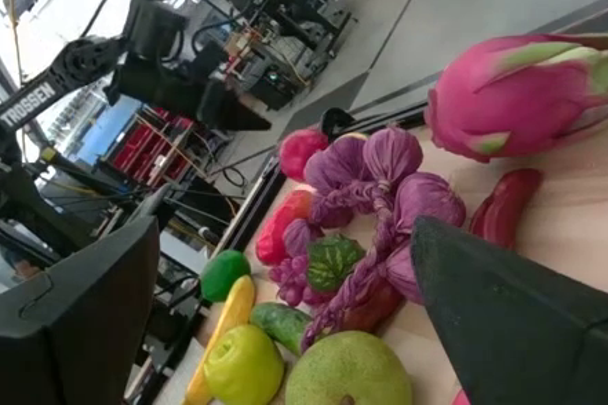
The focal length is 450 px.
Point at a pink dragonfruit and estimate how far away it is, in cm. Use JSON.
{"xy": [532, 88], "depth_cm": 26.5}
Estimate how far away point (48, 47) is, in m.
3.677
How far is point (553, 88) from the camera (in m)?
0.264
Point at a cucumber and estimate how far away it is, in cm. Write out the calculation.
Location: (281, 320)
Opposite edges: (273, 338), (289, 306)
Apparent span = √((289 − 273)² + (338 − 306)²) = 36 px
Physical span ≈ 3.4 cm
Distance = focal length × physical span ÷ apparent span = 450 × 3.4 ÷ 36 = 42.5 cm
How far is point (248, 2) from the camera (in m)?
3.472
